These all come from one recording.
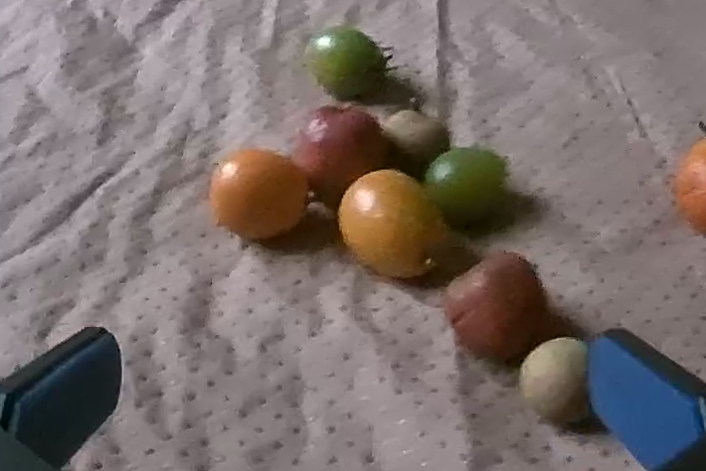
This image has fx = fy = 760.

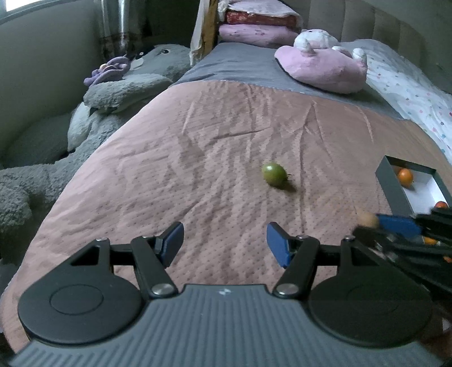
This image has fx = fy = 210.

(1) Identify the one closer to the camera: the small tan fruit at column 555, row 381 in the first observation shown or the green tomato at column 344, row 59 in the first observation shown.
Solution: small tan fruit
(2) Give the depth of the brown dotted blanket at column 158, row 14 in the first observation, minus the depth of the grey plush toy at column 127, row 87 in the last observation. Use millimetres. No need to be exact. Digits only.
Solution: -319
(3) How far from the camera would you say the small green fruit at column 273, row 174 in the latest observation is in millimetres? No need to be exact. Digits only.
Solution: 280
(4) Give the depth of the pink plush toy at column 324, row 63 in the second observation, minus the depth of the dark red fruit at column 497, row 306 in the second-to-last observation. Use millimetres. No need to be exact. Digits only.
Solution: 309
